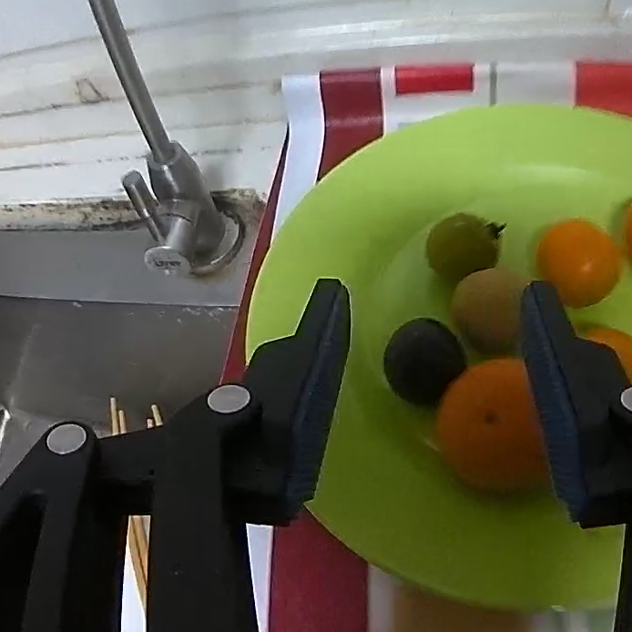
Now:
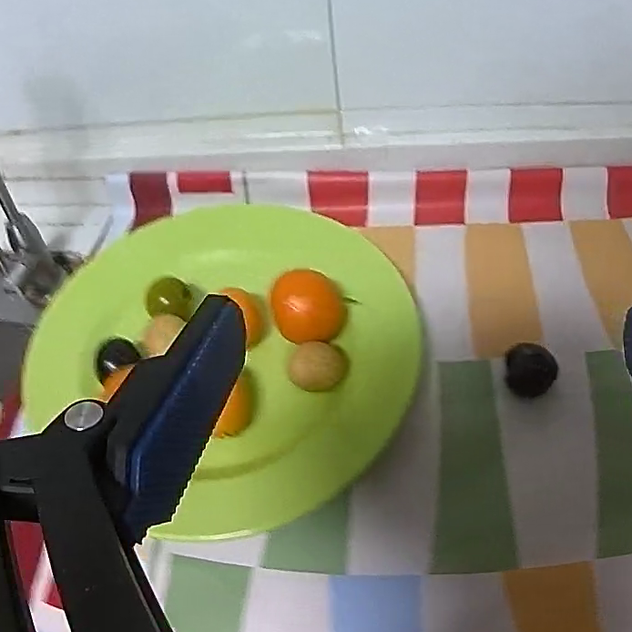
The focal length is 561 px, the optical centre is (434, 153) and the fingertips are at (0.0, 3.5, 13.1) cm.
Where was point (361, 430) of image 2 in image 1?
out of view
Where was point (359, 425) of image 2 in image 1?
out of view
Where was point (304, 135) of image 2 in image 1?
[562, 16]
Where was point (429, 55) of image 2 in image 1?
out of view
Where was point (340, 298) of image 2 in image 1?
out of view
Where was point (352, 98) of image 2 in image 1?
out of view
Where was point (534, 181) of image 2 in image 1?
out of view
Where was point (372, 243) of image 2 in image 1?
out of view
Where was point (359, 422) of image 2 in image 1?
out of view
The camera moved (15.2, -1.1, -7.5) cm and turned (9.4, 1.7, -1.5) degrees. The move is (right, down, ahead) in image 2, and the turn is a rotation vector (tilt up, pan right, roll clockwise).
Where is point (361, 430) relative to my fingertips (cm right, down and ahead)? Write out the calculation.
In image 1: out of view, so can't triangulate
Depth ≈ 22.5 cm
Right of the camera ≈ -3.2 cm
Down from the camera ≈ 12.2 cm
Offset = (right, down, depth) - fingertips = (-3.2, 12.2, 22.5) - (0.0, 3.5, 13.1) = (-3.2, 8.7, 9.4) cm
Between the fingers? no
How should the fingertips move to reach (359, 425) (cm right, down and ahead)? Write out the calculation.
In image 1: out of view, so can't triangulate
Depth ≈ 22.8 cm
Right of the camera ≈ -3.4 cm
Down from the camera ≈ 12.2 cm
Offset = (right, down, depth) - fingertips = (-3.4, 12.2, 22.8) - (0.0, 3.5, 13.1) = (-3.4, 8.7, 9.7) cm
Between the fingers? no
